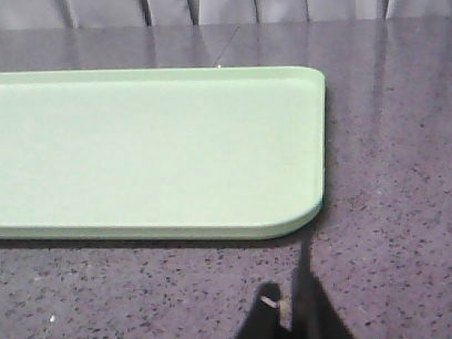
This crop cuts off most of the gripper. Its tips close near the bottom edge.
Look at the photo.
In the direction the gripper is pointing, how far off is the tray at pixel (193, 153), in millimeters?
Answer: 257 millimeters
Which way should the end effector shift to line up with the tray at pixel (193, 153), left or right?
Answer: left
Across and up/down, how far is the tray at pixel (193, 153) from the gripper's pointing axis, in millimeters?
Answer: left 65 millimeters, down 48 millimeters
